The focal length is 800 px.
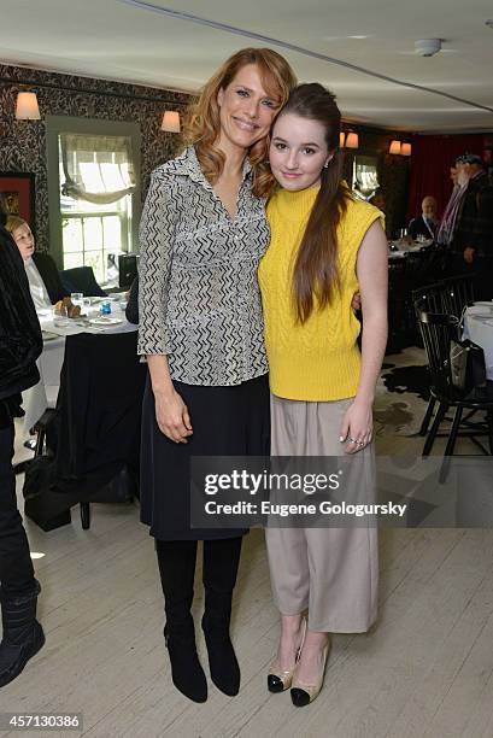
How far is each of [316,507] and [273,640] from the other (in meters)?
0.62

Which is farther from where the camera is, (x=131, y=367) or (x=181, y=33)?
(x=181, y=33)

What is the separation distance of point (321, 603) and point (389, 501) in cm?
161

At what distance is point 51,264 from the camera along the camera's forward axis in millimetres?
6359

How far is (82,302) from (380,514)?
2532 mm

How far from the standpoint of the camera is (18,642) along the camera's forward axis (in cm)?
240

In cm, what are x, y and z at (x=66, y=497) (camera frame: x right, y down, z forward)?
(-74, 53, 330)

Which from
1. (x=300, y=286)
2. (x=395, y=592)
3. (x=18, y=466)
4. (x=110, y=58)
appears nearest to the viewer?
(x=300, y=286)

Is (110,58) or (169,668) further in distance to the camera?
(110,58)

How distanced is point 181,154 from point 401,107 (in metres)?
8.99

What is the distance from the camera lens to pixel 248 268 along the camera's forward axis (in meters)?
2.00

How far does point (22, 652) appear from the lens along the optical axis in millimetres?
2410

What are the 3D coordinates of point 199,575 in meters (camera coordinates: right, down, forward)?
(-0.18, 0.79, 3.05)

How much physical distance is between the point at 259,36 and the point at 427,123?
882 centimetres

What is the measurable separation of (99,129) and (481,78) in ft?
11.7

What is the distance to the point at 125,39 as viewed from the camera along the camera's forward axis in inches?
205

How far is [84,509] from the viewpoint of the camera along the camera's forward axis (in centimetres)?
341

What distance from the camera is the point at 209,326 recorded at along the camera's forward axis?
198cm

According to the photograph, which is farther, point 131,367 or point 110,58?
point 110,58

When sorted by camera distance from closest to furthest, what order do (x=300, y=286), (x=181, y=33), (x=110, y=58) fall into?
(x=300, y=286) → (x=181, y=33) → (x=110, y=58)

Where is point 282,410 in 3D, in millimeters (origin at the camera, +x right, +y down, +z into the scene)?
(97, 112, 2158)

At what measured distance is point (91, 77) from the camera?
7504 mm

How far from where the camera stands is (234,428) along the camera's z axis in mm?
2104
